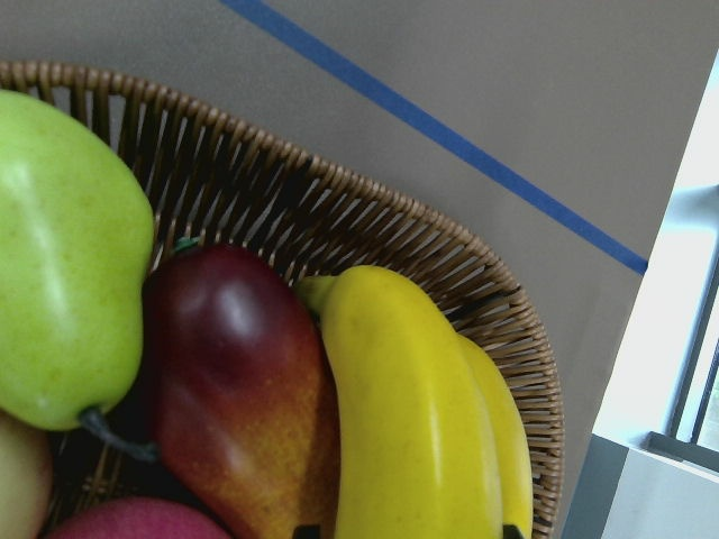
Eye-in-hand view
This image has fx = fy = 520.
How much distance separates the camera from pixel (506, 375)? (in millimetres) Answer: About 233 millimetres from the camera.
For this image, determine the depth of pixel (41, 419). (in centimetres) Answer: Around 12.6 centimetres.
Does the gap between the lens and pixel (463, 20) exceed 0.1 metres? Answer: yes
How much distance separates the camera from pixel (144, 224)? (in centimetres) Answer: Approximately 14.8 centimetres.
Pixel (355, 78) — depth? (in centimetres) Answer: 23.3 centimetres.
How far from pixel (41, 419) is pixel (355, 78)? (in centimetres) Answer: They're about 18.0 centimetres apart.
